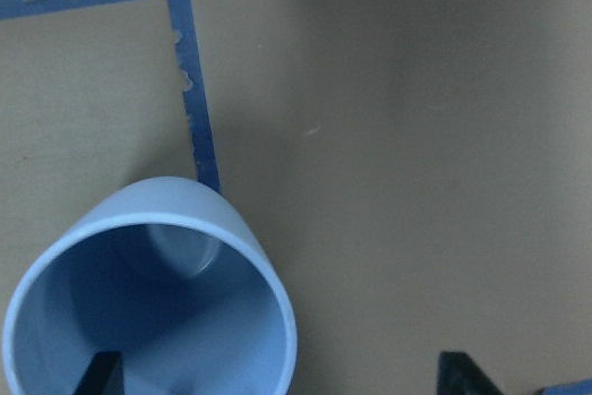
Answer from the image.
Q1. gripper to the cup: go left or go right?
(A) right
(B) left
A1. (B)

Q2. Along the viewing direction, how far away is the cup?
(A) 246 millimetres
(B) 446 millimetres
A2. (A)

